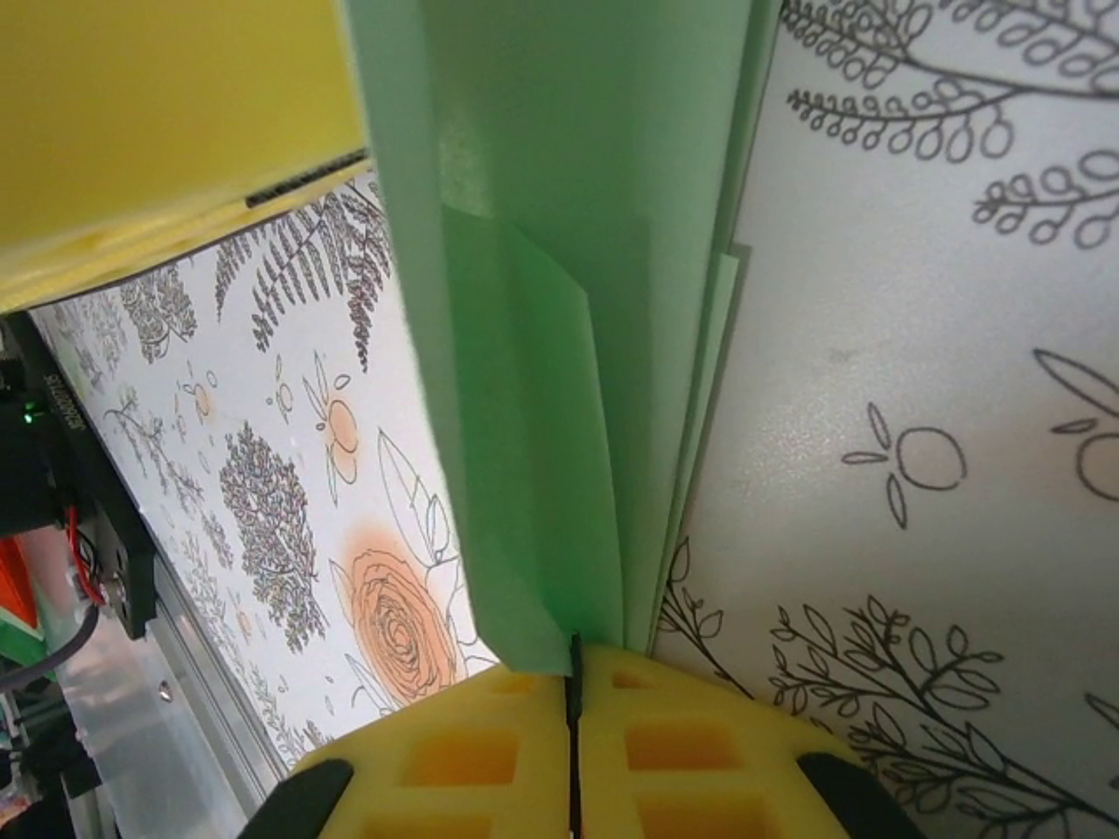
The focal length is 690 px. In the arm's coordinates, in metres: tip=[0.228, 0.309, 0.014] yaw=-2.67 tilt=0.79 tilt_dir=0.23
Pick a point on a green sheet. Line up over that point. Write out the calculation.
Green sheet: at (569, 123)
Spot straight below the gripper: (595, 664)
Error right in the image ≈ 0.006 m (measured parallel to the ground, though from here the point appears left of the landing spot)
Error up in the image ≈ 0.070 m
Image right, in the arm's axes = (cos(yaw), sin(yaw)) = (cos(-2.67), sin(-2.67)) = (-0.891, -0.454)
Image up, in the arm's axes = (-sin(yaw), cos(yaw)) = (0.454, -0.891)
Move = error right × image right + error up × image up = 0.006 × (-0.891, -0.454) + 0.070 × (0.454, -0.891) = (0.026, -0.065) m
New position = tip + move = (0.228, 0.309) + (0.026, -0.065) = (0.254, 0.244) m
Length of the move = √(0.026² + (-0.065)²) = 0.070 m
Lined up before the move (within 0.02 m)? 0.070 ≥ 0.02, so no
